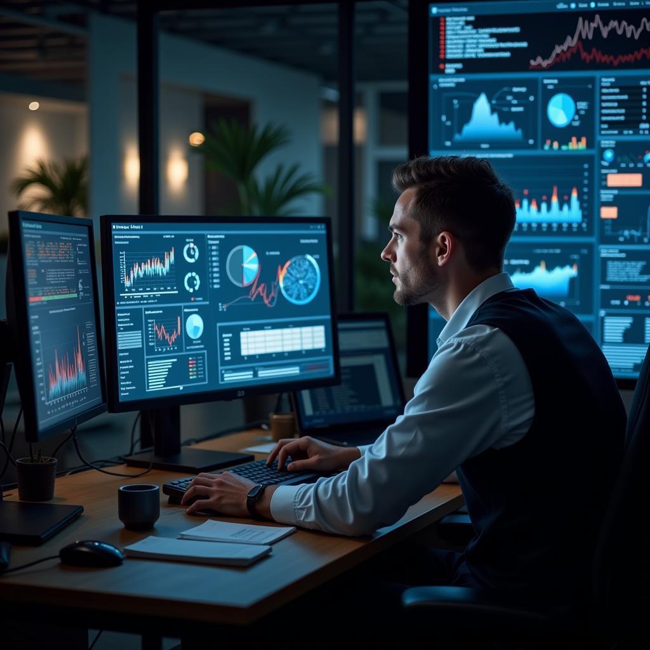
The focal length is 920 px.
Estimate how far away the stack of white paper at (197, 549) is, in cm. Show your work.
Endpoints: (126, 546), (263, 558)
Real size ≈ 22.9 cm
Size in pixels = √((263 - 126)² + (558 - 546)²) = 138 px
Depth = focal length × real size / size in pixels = 920 × 22.9 / 138 = 152.7 cm
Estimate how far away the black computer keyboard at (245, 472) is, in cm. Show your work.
Endpoints: (168, 497), (324, 473)
Real size ≈ 34.4 cm
Size in pixels = √((324 - 168)² + (497 - 473)²) = 158 px
Depth = focal length × real size / size in pixels = 920 × 34.4 / 158 = 200.3 cm
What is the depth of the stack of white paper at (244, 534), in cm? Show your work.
Endpoints: (184, 531), (284, 538)
Real size ≈ 18.2 cm
Size in pixels = √((284 - 184)² + (538 - 531)²) = 100 px
Depth = focal length × real size / size in pixels = 920 × 18.2 / 100 = 167.4 cm
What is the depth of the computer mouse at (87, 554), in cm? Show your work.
Endpoints: (58, 554), (124, 554)
Real size ≈ 10.6 cm
Size in pixels = 124 - 58 = 66 px
Depth = focal length × real size / size in pixels = 920 × 10.6 / 66 = 147.8 cm
